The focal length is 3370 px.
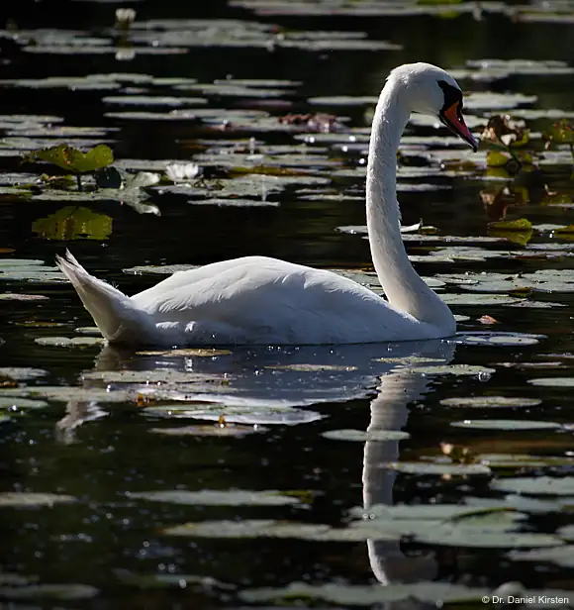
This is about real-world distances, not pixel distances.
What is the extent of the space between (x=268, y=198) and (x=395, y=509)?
1463 cm

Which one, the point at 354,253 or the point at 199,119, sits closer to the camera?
the point at 354,253

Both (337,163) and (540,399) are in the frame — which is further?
(337,163)

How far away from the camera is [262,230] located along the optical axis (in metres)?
22.0

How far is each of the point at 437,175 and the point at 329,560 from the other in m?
18.6

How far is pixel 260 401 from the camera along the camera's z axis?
13008 mm

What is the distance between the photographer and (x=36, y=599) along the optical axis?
28.3 feet

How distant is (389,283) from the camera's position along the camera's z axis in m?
16.3

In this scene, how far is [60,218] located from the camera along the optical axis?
22.7m

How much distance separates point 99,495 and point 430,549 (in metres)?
1.25

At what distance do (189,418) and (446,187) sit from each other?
14989mm

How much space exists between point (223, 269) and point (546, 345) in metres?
1.57

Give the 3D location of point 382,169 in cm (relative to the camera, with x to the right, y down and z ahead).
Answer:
(46, -66, 1634)

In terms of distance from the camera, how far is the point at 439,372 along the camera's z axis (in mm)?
14297

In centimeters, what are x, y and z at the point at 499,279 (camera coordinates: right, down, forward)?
(115, -14, 1822)

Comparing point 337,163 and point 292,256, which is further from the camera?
point 337,163

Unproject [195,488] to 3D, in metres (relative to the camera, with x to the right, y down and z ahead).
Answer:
(-0.29, 0.58, 10.57)

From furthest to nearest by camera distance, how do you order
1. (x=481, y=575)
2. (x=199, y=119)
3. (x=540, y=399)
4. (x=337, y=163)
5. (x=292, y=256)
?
(x=199, y=119) > (x=337, y=163) > (x=292, y=256) > (x=540, y=399) > (x=481, y=575)

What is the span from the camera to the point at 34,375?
537 inches

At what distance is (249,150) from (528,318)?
12268 millimetres

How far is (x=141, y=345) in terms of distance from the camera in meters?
15.0

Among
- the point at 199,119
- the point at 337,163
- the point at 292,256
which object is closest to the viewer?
the point at 292,256

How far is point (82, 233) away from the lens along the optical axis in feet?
70.0
